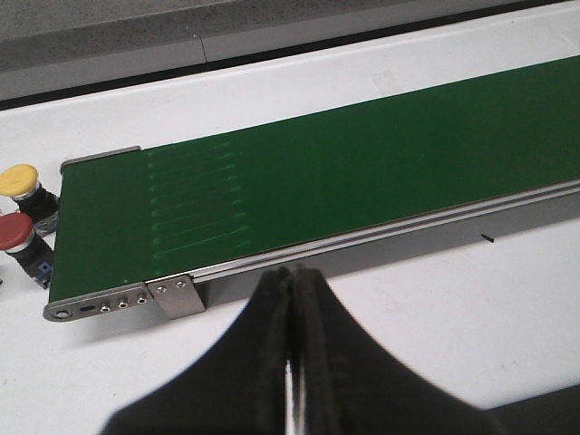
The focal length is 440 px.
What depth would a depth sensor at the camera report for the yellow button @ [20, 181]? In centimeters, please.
42.1
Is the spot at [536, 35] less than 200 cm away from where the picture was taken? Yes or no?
Yes.
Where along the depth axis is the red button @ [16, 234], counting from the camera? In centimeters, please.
38.3
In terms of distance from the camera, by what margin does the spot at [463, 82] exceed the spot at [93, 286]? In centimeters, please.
11.8
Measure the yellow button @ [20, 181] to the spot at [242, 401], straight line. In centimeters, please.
43.7
